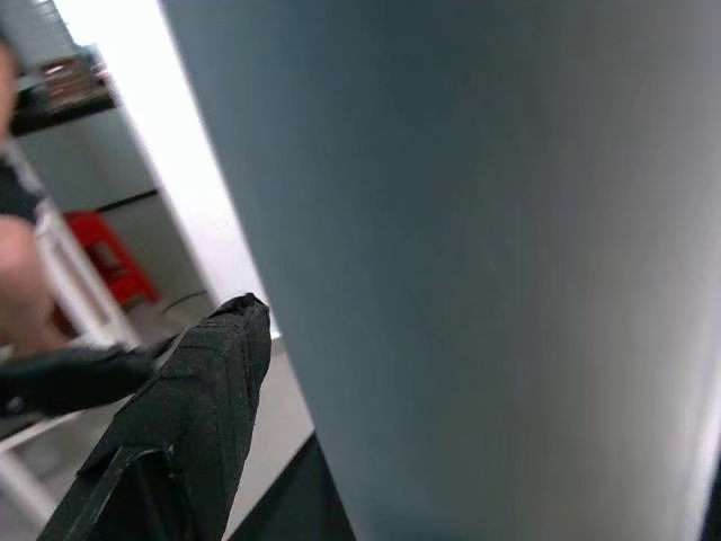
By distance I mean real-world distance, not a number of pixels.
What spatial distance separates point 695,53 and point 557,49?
0.47 inches

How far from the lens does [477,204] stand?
1.62 inches

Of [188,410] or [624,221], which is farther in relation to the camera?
[188,410]

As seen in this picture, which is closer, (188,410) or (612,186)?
(612,186)

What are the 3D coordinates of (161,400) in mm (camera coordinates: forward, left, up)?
(67, 29, -20)

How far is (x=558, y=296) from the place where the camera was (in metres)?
0.046

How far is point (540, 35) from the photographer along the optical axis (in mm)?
36

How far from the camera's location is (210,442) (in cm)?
6.9

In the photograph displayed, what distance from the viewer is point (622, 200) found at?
0.133 ft

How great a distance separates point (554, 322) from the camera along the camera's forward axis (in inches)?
1.94

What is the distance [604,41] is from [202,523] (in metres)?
0.074

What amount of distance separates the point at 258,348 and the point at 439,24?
7.2 centimetres

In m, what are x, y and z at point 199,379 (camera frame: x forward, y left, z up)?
(0.072, 0.026, -0.018)

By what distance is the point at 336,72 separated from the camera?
0.042m

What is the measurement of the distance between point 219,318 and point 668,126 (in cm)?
8.1

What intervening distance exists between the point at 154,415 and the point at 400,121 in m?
0.054

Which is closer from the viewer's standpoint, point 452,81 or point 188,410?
point 452,81

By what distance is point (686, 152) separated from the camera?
0.040 metres

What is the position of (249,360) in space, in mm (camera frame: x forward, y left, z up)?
(85, 21, -18)

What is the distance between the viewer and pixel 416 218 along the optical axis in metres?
0.043
